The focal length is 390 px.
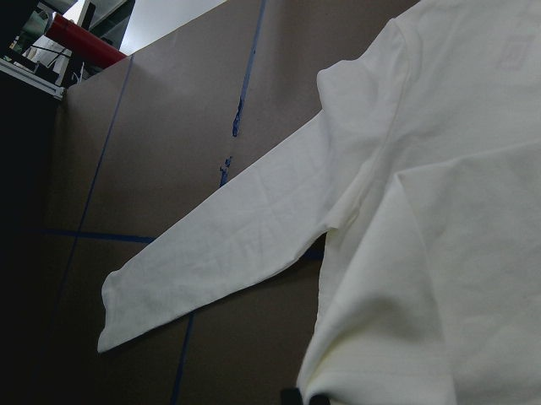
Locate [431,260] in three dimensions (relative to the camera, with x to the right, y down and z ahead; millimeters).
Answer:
(115, 42, 280)

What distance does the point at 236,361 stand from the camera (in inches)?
15.34

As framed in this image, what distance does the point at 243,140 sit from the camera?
1.615ft

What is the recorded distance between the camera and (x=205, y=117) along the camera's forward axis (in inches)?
22.39

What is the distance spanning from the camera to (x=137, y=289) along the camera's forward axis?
21.54 inches

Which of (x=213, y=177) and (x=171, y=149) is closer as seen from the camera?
(x=213, y=177)

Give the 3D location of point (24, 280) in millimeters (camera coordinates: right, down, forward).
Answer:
(-549, 176, 865)

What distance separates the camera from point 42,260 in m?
0.825

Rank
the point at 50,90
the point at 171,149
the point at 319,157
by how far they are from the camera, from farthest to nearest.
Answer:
1. the point at 50,90
2. the point at 171,149
3. the point at 319,157

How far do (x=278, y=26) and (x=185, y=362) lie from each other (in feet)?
1.422

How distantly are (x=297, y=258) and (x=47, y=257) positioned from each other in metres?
0.664

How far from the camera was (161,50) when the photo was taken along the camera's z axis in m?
0.747

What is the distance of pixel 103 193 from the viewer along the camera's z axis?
724mm

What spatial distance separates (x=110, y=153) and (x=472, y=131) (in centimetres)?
65.5

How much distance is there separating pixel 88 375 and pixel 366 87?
1.788ft

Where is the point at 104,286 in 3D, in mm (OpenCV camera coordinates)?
(-258, 132, 603)

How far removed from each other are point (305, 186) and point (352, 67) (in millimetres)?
127

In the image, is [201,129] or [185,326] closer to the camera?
[185,326]

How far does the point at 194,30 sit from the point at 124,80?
0.238 meters

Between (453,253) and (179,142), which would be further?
(179,142)

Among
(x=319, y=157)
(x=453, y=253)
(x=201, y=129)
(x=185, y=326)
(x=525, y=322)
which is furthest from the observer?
(x=201, y=129)

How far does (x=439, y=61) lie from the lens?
0.341m

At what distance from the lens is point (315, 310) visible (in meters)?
0.347
